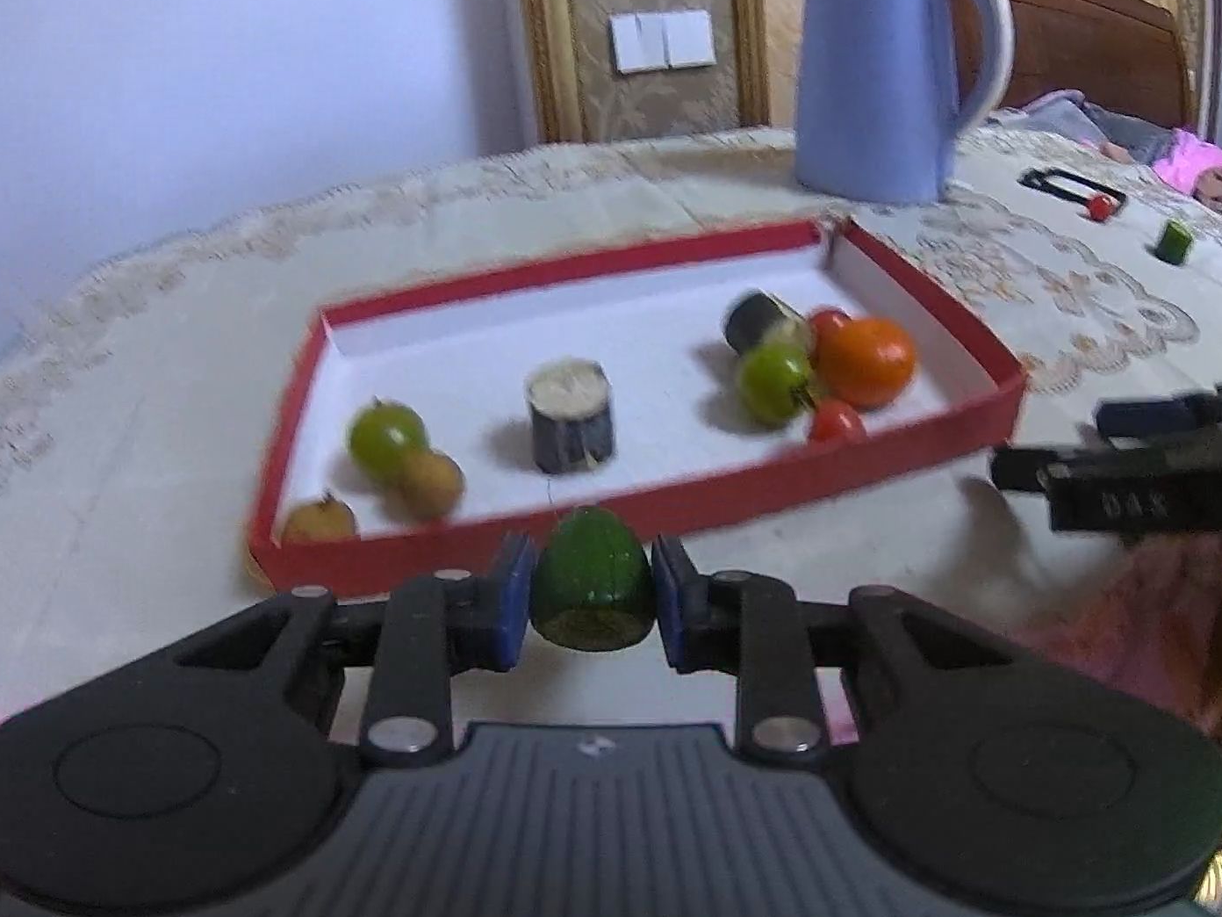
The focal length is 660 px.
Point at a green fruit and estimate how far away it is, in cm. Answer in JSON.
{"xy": [592, 583], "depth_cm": 12.5}
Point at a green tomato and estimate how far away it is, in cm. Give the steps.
Pixel: (772, 381)
Endpoints: (774, 342), (774, 427)
Apparent size = 427 − 342 = 85 px
True size ≈ 3.6 cm
Distance from the camera = focal length × true size ÷ apparent size = 660 × 3.6 ÷ 85 = 28.0 cm
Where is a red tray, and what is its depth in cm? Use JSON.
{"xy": [455, 350], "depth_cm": 35.7}
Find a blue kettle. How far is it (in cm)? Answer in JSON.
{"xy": [879, 119], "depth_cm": 47.0}
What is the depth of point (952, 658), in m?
0.08
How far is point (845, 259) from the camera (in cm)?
37.8
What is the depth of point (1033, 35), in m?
1.12
